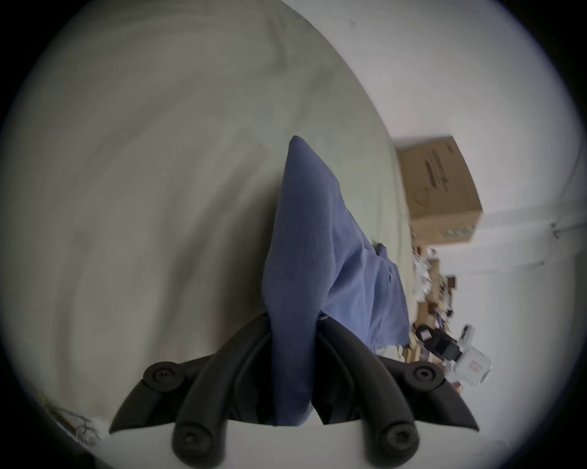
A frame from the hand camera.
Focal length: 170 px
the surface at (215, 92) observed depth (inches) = 3.5
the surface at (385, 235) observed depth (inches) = 13.4
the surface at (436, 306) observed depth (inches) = 55.4
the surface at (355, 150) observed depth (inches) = 10.7
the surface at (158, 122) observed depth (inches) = 2.5
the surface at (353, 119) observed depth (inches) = 12.3
